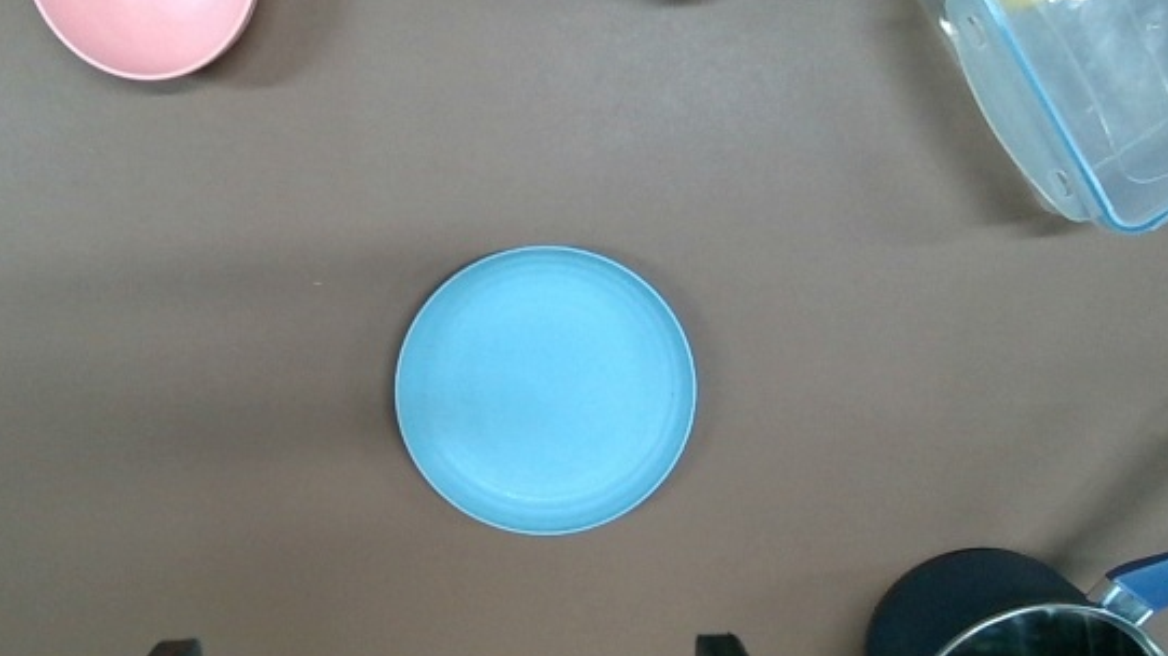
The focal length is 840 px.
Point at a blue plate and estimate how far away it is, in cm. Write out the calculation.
Location: (542, 367)
Opposite edges: (396, 390), (696, 390)
Size in pixels = 696 - 396 = 300 px
Physical size ~ 20.4 cm
Depth = focal length * physical size / size in pixels = 840 * 20.4 / 300 = 57.1 cm
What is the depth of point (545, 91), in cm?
53.8
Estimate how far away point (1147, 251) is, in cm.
54.7
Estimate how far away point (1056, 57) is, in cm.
48.0
